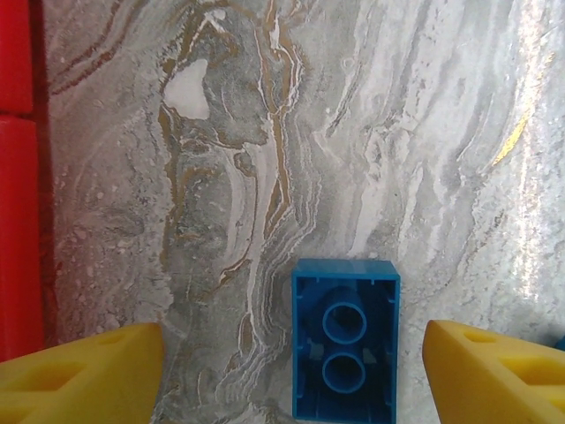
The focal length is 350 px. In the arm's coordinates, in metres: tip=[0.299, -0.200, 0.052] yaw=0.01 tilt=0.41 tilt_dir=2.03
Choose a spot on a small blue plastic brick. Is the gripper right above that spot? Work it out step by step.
Small blue plastic brick: pixel (344, 340)
Spot straight below the gripper: (301, 320)
Error right in the picture ≈ 0.013 m
Error up in the picture ≈ -0.005 m
Picture right, in the arm's axes = (cos(yaw), sin(yaw)) = (cos(0.01), sin(0.01)) = (1.000, 0.010)
Picture up, in the arm's axes = (-sin(yaw), cos(yaw)) = (-0.010, 1.000)
Move = error right × picture right + error up × picture up = 0.013 × (1.000, 0.010) + (-0.005) × (-0.010, 1.000) = (0.013, -0.005) m
Target = tip + move = (0.299, -0.200) + (0.013, -0.005) = (0.312, -0.205) m
Length of the move = √(0.013² + (-0.005)²) = 0.014 m
Lined up (within 0.02 m)? 0.014 < 0.02, so yes
